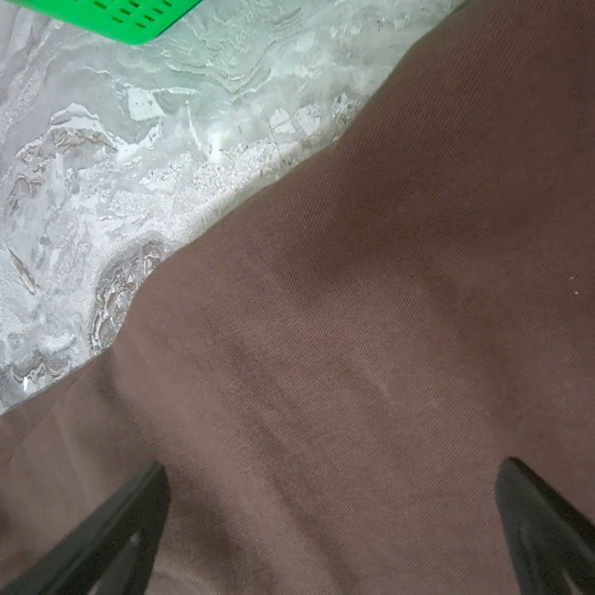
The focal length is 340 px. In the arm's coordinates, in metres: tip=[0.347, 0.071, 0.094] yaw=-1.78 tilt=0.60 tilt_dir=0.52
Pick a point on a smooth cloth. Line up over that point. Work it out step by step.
Smooth cloth: pixel (539, 276)
Spot straight below the gripper: (388, 397)
Gap right in the image ~ 0.061 m
Gap up in the image ~ 0.053 m
Image right, in the arm's axes = (cos(yaw), sin(yaw)) = (cos(-1.78), sin(-1.78)) = (-0.208, -0.978)
Image up, in the arm's axes = (-sin(yaw), cos(yaw)) = (0.978, -0.208)
Move = gap right * image right + gap up * image up = 0.061 * (-0.208, -0.978) + 0.053 * (0.978, -0.208) = (0.039, -0.071) m
Target = tip + move = (0.347, 0.071) + (0.039, -0.071) = (0.386, 0.000) m
Distance to move = sqrt(0.039**2 + (-0.071)**2) = 0.081 m
Lined up to begin with (within 0.02 m)? 0.081 >= 0.02, so no
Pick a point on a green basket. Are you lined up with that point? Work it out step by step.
Green basket: pixel (128, 15)
Spot straight below the gripper: (388, 397)
Gap right in the image ~ -0.137 m
Gap up in the image ~ 0.188 m
Image right, in the arm's axes = (cos(yaw), sin(yaw)) = (cos(-1.78), sin(-1.78)) = (-0.208, -0.978)
Image up, in the arm's axes = (-sin(yaw), cos(yaw)) = (0.978, -0.208)
Move = gap right * image right + gap up * image up = -0.137 * (-0.208, -0.978) + 0.188 * (0.978, -0.208) = (0.212, 0.095) m
Target = tip + move = (0.347, 0.071) + (0.212, 0.095) = (0.559, 0.166) m
Distance to move = sqrt(0.212**2 + 0.095**2) = 0.232 m
Lined up (within 0.02 m)? 0.232 >= 0.02, so no
